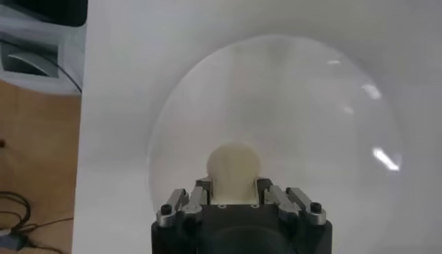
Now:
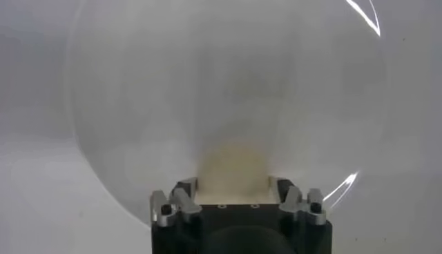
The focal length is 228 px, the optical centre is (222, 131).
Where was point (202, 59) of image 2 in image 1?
[248, 142]
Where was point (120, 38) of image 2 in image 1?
[189, 125]
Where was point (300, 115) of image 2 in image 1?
[322, 190]
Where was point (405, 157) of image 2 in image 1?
[412, 231]
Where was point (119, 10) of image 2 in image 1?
[191, 106]
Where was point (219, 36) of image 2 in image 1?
[263, 126]
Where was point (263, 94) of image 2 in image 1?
[293, 172]
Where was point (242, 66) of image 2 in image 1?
[278, 149]
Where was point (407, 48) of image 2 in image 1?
[417, 139]
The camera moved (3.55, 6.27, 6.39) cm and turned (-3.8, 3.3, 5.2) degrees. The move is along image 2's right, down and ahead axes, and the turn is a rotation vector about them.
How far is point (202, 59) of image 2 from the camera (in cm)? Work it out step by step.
Same point in image 1: (248, 142)
Lens distortion: small
Without the rotation = (248, 142) rotated by (3.8, -3.3, -5.2) degrees = (235, 125)
Shift in y = 125 - 59 = 66 px
Pixels from centre = 125 - 131 = -6 px
Depth = (focal length × move down - pixels from centre × move ahead) / shift = (228 × 6.27 - (-6) × 6.39) / 66 = (1429.56 - (-38.34)) / 66 = 1467.9 / 66 = 22.2 cm
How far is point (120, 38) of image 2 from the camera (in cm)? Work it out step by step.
Same point in image 1: (189, 125)
Lens distortion: small
Without the rotation = (189, 125) rotated by (3.8, -3.3, -5.2) degrees = (174, 113)
Shift in y = 113 - 38 = 75 px
Pixels from centre = 113 - 131 = -18 px
Depth = (focal length × move down - pixels from centre × move ahead) / shift = (228 × 6.27 - (-18) × 6.39) / 75 = (1429.56 - (-115.02)) / 75 = 1544.58 / 75 = 20.6 cm
